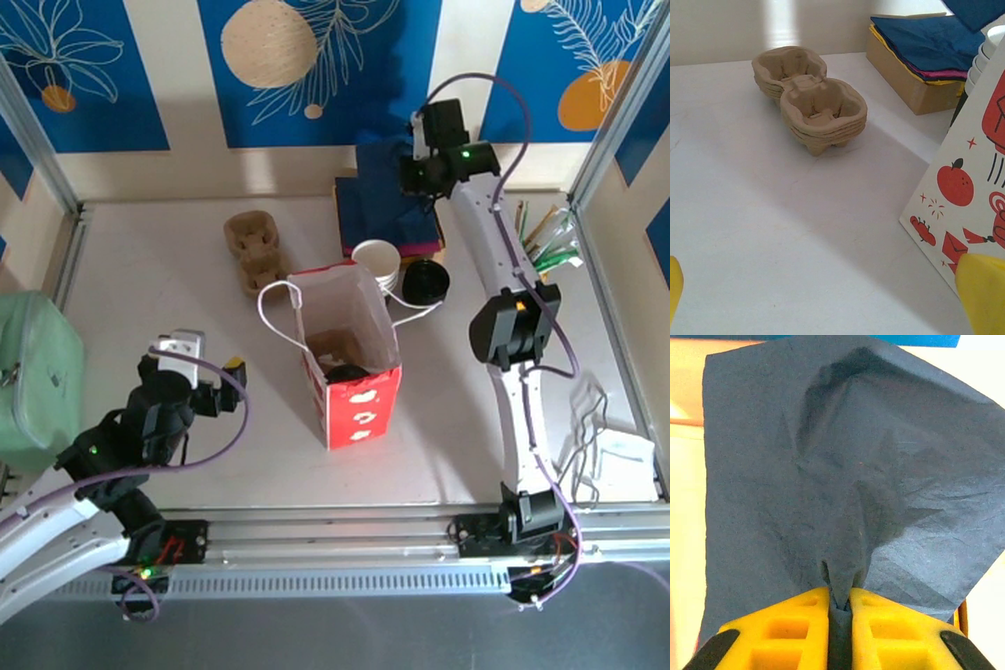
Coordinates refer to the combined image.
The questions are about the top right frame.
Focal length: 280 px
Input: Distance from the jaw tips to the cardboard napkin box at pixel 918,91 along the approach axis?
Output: 37.6cm along the approach axis.
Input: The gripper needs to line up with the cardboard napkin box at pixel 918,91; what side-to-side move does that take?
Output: That's 16.2cm to the right.
